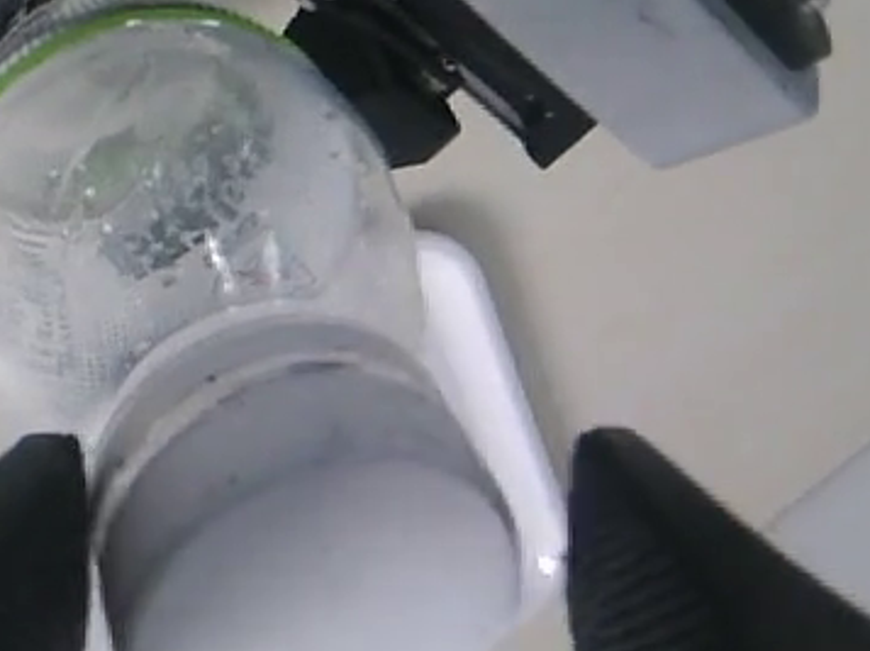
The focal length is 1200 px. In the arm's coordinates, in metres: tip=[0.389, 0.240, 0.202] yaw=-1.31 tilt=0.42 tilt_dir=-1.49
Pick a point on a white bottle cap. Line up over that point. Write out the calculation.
White bottle cap: pixel (298, 615)
Going straight down, the gripper lands at: (337, 521)
Gap right in the image ~ -0.008 m
Gap up in the image ~ -0.002 m
Image right, in the arm's axes = (cos(yaw), sin(yaw)) = (cos(-1.31), sin(-1.31)) = (0.258, -0.966)
Image up, in the arm's axes = (-sin(yaw), cos(yaw)) = (0.966, 0.258)
Move = gap right * image right + gap up * image up = -0.008 * (0.258, -0.966) + (-0.002) * (0.966, 0.258) = (-0.004, 0.007) m
New position = tip + move = (0.389, 0.240) + (-0.004, 0.007) = (0.385, 0.247) m
Distance to move = sqrt((-0.004)**2 + 0.007**2) = 0.008 m
Lined up before moving (within 0.02 m)? 0.008 < 0.02, so yes
